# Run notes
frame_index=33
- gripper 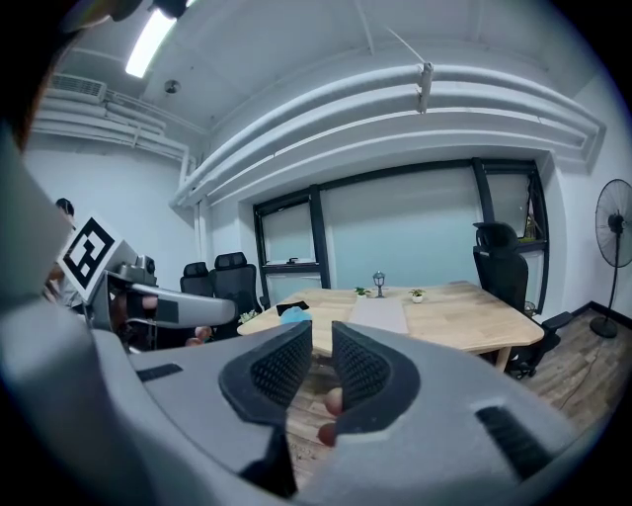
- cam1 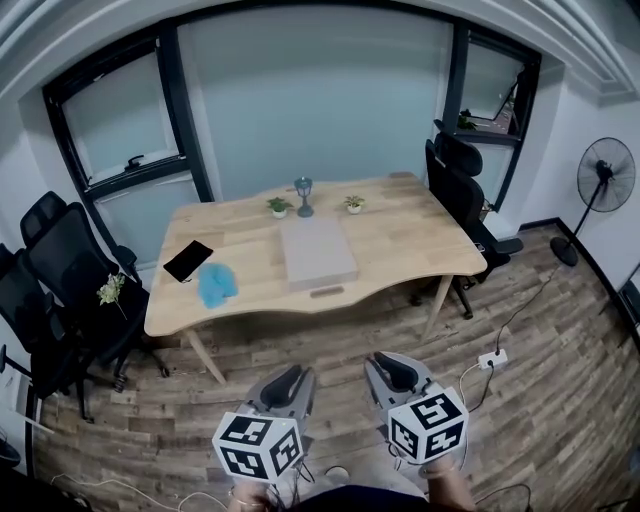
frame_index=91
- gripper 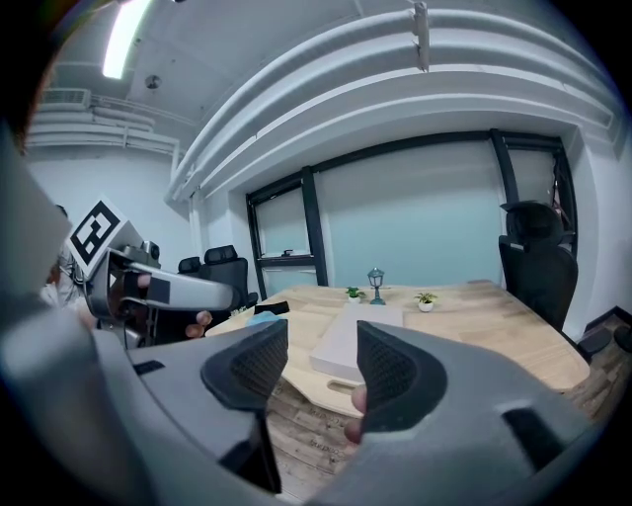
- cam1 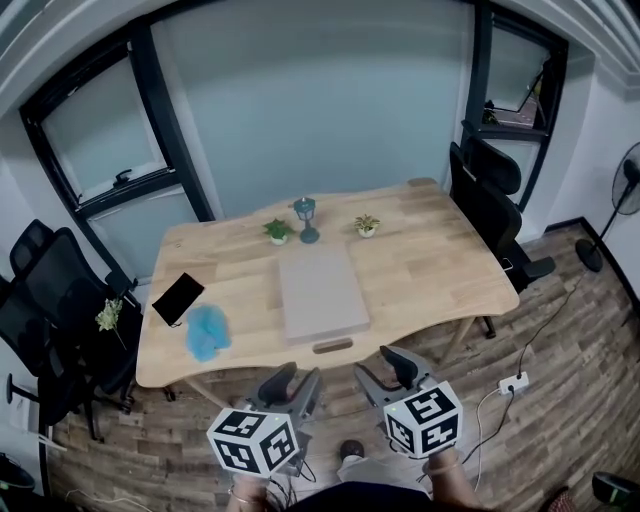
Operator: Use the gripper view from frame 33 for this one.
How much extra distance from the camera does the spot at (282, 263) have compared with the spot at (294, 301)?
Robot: by 82.2 cm
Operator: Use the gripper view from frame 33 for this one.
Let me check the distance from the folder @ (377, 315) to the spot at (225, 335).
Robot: It comes to 135.0 cm.
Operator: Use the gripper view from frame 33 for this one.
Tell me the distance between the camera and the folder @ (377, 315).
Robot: I'd estimate 57.9 cm.
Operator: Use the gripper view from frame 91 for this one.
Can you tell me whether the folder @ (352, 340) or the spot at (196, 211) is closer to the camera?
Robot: The folder @ (352, 340), I think.
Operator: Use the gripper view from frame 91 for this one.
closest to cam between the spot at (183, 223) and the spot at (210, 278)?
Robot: The spot at (210, 278), it seems.
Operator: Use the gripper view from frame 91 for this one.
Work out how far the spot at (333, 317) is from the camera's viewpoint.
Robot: It's 62.7 cm away.
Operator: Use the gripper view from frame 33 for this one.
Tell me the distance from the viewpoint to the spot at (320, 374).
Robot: 106.8 cm, roughly.
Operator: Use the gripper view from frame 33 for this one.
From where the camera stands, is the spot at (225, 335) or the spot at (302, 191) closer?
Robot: The spot at (225, 335) is nearer.
